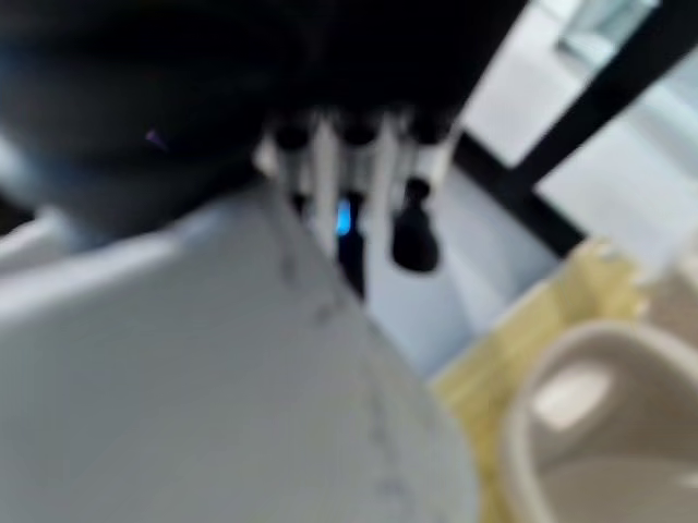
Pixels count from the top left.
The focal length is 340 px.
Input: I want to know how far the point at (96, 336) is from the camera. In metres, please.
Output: 0.068
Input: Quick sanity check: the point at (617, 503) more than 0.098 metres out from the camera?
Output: yes
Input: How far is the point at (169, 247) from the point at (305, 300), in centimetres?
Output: 3.2
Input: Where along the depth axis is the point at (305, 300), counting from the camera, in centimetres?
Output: 8.3
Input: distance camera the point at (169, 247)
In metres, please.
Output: 0.064
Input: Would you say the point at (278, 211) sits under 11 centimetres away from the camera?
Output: yes
